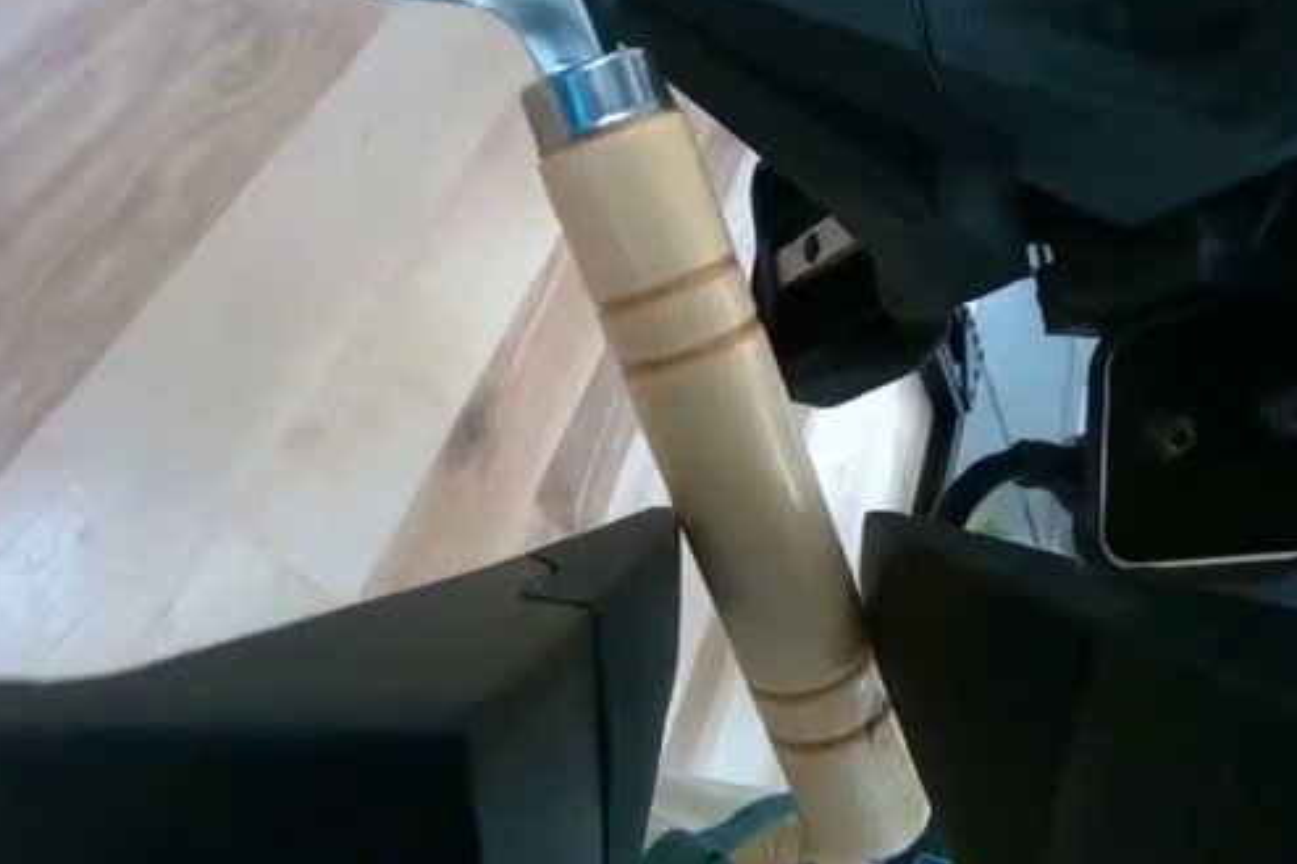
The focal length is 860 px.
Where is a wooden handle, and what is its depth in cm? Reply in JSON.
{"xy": [626, 182], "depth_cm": 8.6}
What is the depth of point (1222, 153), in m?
0.10
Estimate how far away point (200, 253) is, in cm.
19.3
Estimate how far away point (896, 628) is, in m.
0.09
